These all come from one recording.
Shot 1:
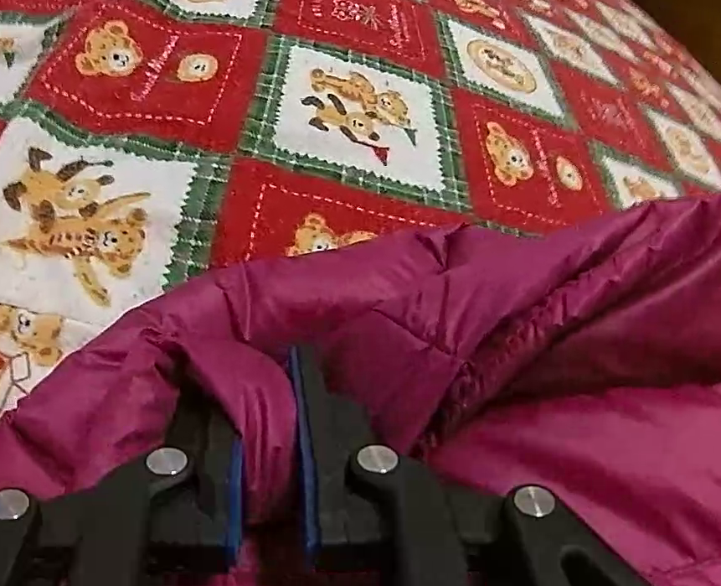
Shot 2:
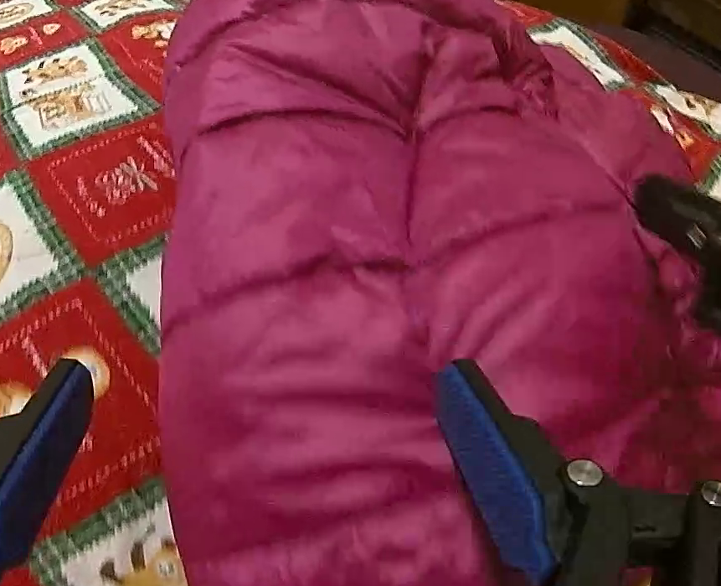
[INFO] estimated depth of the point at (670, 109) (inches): 13.9
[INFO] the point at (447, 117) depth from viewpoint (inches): 6.6
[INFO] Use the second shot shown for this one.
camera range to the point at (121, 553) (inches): 6.5
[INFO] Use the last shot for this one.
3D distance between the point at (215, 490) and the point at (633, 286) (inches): 4.8
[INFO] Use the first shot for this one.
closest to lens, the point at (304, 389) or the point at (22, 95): point at (304, 389)
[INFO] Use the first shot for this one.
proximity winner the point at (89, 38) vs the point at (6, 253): point at (6, 253)
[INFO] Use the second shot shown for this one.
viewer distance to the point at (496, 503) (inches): 3.4
